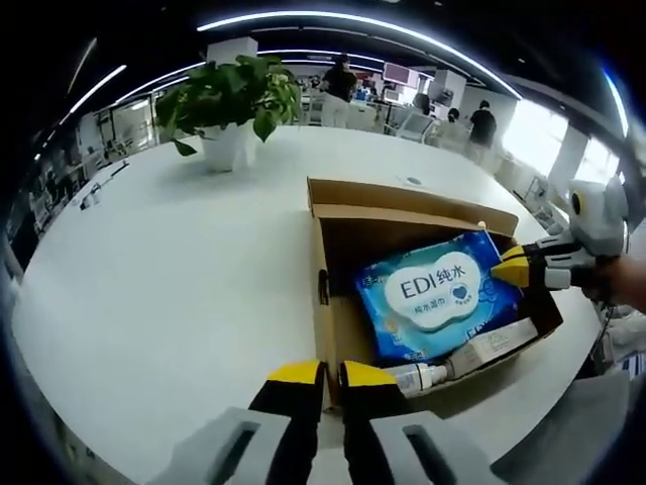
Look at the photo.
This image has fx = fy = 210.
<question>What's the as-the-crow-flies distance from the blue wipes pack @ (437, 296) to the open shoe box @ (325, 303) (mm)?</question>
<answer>121 mm</answer>
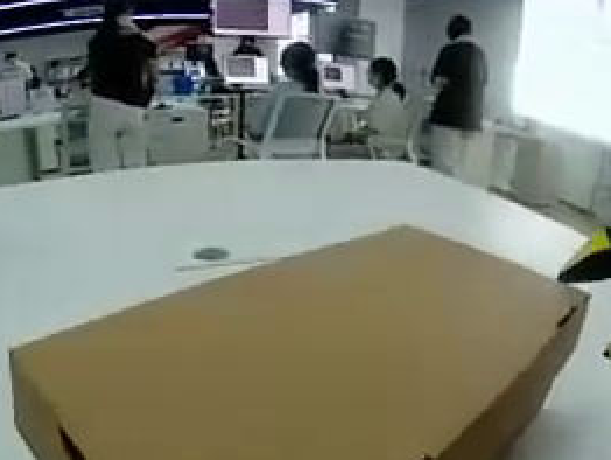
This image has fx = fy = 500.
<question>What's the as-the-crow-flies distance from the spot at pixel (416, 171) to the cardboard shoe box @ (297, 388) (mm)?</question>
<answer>1075 mm</answer>
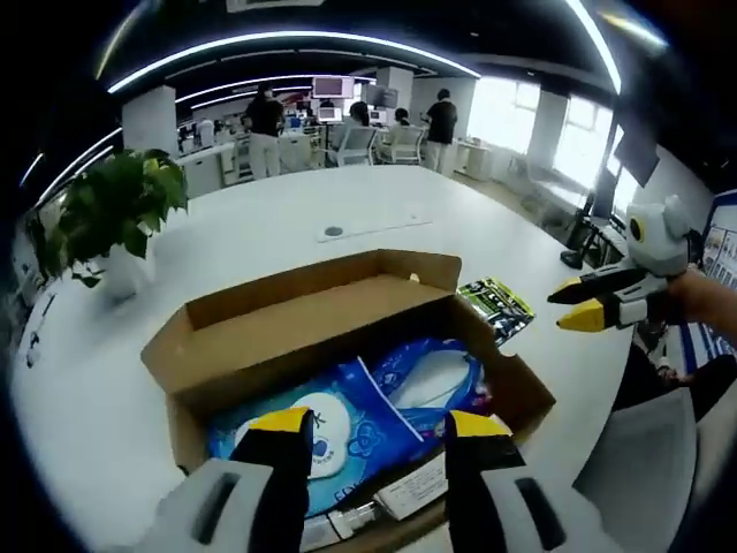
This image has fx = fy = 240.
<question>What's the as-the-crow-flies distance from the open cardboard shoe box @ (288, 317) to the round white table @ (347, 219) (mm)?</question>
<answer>362 mm</answer>
